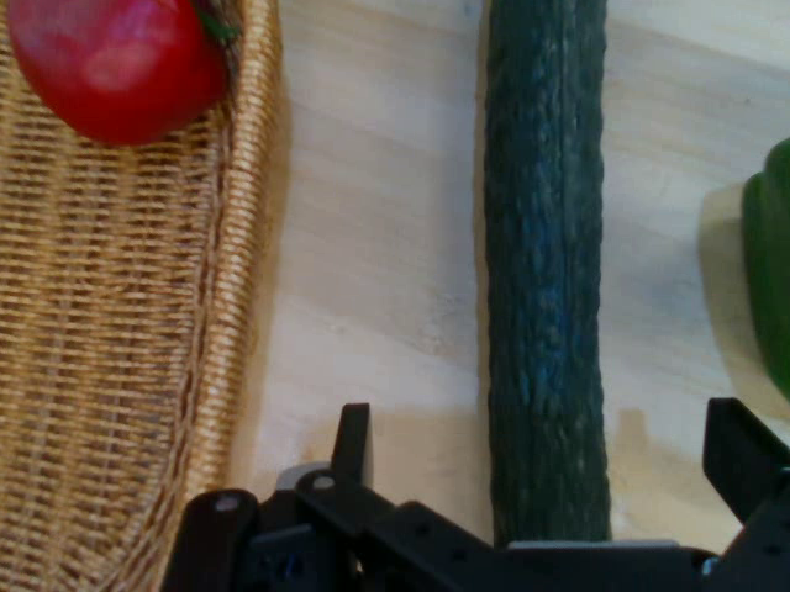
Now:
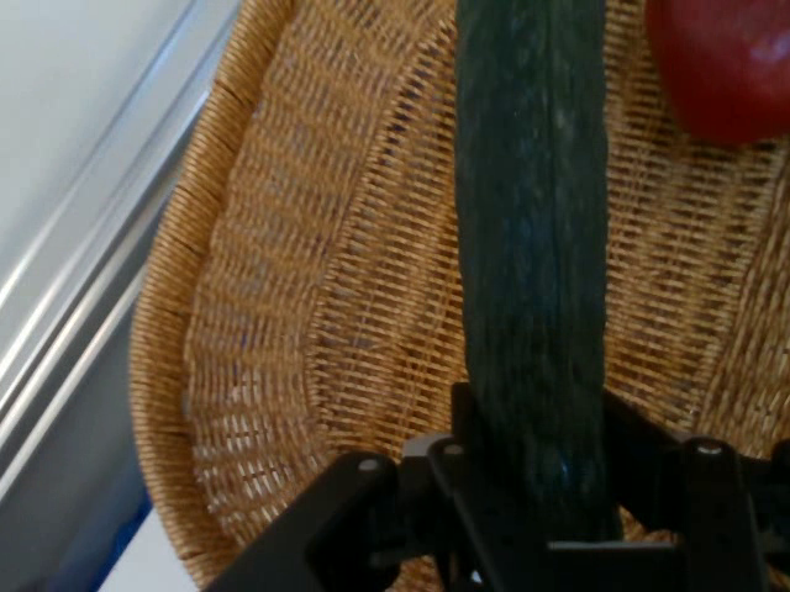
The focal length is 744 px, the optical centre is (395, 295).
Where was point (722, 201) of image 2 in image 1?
[170, 204]
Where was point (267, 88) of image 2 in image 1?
out of view
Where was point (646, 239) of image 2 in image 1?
[106, 257]
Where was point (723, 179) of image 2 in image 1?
[169, 182]
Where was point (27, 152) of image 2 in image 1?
out of view
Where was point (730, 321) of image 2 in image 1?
[189, 320]
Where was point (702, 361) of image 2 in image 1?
[170, 368]
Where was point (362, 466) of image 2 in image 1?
on the gripper
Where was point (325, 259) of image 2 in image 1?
out of view
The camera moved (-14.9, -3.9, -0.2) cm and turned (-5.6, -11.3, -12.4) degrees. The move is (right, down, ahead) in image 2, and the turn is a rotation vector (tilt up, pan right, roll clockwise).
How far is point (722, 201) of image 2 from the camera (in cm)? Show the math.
In image 1: (170, 204)
Lens distortion: small
With the camera's turn undone = (170, 204) rotated by (5.6, 11.3, 12.4) degrees = (351, 104)
Parallax in x = 351 - 722 = -371 px
Pixels from centre = 351 - 395 = -44 px
Depth = (focal length * move right - pixels from centre * move ahead) / parallax = (744 * (-14.9) - (-44) * (-0.2)) / (-371) = (-11085.6 - 8.8) / (-371) = -11094.4 / (-371) = 29.9 cm
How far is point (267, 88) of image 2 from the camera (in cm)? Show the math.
In image 1: out of view, so can't triangulate
Estimated depth ~ 32.0 cm
